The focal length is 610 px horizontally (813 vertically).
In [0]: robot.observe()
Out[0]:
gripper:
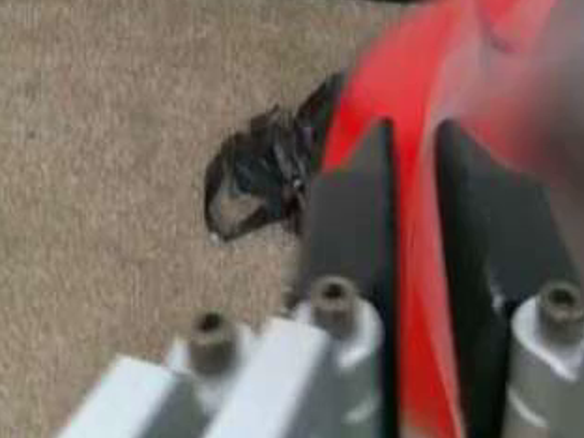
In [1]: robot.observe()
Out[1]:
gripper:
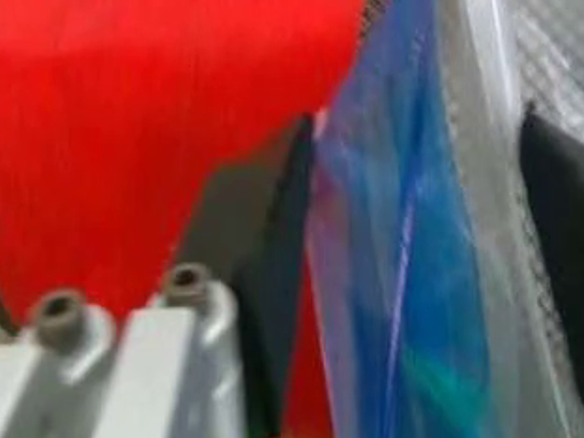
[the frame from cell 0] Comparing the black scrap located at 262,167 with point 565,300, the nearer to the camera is point 565,300.
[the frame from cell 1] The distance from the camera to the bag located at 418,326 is 142mm.
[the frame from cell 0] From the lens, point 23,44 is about 478mm away.
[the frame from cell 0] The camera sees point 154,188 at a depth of 475mm.
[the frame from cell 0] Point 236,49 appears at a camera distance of 521mm.
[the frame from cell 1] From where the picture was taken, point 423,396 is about 145mm away.
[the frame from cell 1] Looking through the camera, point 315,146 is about 146mm away.
